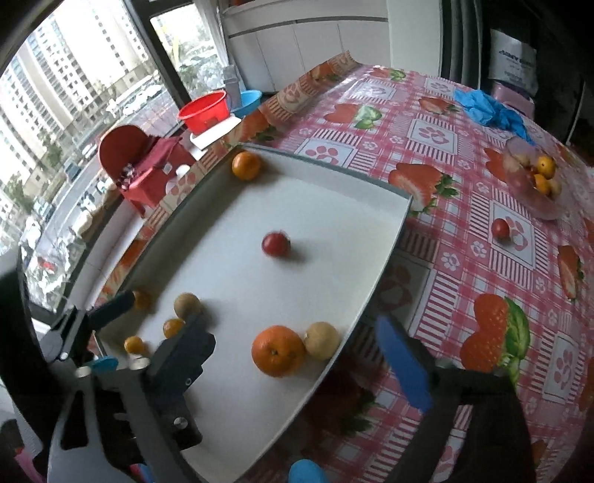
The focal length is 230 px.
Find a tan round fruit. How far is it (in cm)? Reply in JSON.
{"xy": [322, 340], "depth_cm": 14.6}
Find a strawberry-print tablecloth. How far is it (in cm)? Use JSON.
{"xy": [464, 156], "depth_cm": 22.2}
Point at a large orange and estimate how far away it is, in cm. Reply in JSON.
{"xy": [277, 350], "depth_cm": 14.0}
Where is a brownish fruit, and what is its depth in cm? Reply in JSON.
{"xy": [188, 305], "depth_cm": 17.8}
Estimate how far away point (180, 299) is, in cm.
18.0
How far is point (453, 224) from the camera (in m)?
0.186
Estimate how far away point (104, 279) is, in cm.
105.6
